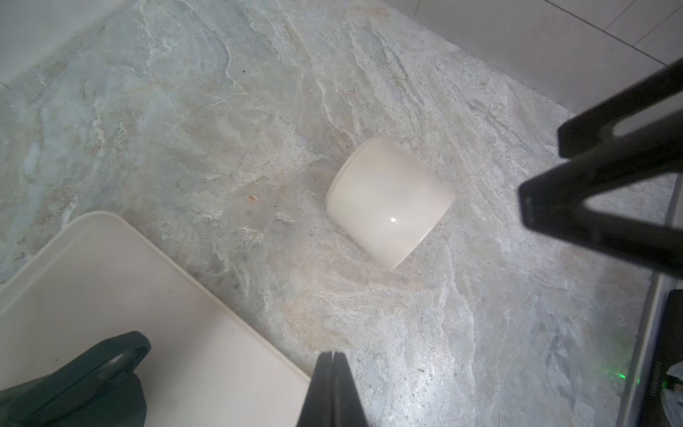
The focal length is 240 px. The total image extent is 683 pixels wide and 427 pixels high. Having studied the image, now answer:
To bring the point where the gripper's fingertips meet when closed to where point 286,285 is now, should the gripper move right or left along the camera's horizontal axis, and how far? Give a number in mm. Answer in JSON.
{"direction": "left", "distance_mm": 44}

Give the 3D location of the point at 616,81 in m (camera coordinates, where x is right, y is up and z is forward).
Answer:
(0.371, 0.174, 0.311)

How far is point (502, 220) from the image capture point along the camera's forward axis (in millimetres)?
268

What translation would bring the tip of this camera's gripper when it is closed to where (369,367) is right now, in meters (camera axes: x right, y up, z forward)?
(0.034, -0.072, 0.122)

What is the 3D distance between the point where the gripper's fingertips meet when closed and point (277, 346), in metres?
0.140

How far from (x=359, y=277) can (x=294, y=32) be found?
1.017 feet

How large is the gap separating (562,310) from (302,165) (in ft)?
1.014

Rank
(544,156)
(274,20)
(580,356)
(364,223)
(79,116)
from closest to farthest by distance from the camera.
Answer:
(364,223), (580,356), (79,116), (544,156), (274,20)

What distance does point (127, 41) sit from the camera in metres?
0.296

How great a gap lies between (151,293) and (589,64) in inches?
22.75

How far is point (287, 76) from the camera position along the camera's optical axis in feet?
0.981

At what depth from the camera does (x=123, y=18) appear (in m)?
0.306

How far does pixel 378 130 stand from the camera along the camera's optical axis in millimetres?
287

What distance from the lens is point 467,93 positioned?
0.313m

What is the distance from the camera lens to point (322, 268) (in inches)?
9.36

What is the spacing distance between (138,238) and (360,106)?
0.275m

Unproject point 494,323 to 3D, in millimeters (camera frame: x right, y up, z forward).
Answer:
(162, -93, 237)

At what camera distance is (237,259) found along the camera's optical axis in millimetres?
234

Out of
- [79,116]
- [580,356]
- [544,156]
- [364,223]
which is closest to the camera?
[364,223]

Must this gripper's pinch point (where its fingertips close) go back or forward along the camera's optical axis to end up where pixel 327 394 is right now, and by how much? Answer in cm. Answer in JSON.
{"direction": "back", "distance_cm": 2.7}

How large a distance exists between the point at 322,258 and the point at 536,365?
0.229m

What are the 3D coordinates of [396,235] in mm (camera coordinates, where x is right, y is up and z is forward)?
(49, -8, 182)

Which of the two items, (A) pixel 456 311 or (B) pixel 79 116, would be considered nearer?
(A) pixel 456 311

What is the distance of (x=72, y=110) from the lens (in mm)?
265

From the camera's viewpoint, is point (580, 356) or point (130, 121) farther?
point (130, 121)

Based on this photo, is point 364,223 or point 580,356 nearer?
point 364,223

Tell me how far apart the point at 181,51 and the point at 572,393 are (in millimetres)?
550
